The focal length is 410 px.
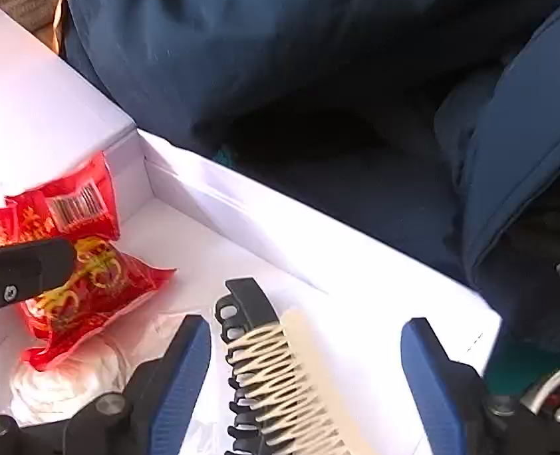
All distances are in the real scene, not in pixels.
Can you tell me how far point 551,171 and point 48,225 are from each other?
0.21 metres

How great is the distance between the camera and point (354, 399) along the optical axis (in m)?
0.18

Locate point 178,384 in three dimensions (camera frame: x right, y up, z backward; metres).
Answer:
(-0.025, -0.038, -0.090)

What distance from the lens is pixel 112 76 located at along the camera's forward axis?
7.93 inches

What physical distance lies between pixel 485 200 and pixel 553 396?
7.6 centimetres

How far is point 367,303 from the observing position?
20.2cm

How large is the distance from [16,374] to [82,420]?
14.6 cm

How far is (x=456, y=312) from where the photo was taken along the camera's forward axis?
165 mm

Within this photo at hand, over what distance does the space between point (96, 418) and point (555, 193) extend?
19.2 cm

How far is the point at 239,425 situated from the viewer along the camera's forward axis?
160 mm

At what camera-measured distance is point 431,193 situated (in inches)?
7.25

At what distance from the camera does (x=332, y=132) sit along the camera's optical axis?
0.20 m

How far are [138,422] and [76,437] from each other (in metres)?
0.01

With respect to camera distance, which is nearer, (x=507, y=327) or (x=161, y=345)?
(x=507, y=327)

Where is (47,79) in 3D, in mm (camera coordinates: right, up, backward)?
(-159, 97, -228)

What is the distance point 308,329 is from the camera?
0.668 ft

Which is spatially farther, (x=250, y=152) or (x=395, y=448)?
(x=250, y=152)

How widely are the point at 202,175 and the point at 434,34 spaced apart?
0.14m

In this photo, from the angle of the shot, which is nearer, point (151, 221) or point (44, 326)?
point (44, 326)

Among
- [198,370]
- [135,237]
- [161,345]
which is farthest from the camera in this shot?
[135,237]

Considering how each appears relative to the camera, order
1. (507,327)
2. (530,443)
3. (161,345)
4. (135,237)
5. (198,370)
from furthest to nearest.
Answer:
(135,237), (161,345), (507,327), (198,370), (530,443)

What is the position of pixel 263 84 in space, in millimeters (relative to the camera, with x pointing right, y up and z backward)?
(-7, 57, -155)

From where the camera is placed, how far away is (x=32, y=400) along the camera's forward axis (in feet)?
0.54
